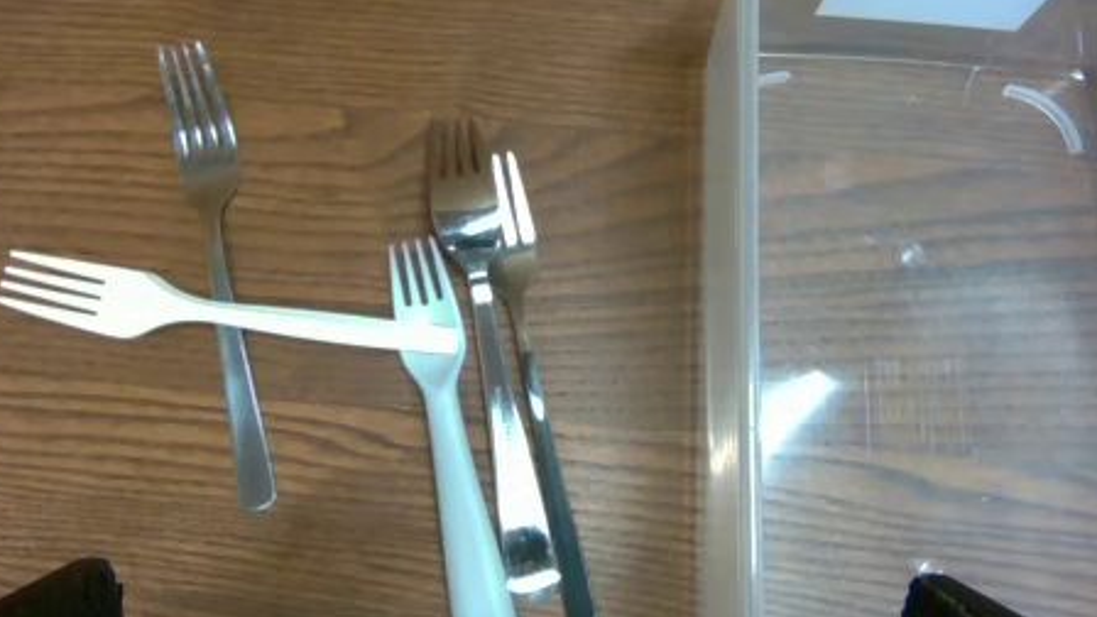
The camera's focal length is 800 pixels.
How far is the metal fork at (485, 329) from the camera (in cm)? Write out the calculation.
True size ≈ 18.7 cm
Edges: (451, 124), (530, 597)
Size in the image = sqrt((530 - 451)^2 + (597 - 124)^2) = 480 px
Distance from the camera = focal length * true size / size in the image = 800 * 18.7 / 480 = 31.2 cm
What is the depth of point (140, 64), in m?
0.34
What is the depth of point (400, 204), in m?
0.32
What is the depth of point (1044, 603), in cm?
28.3
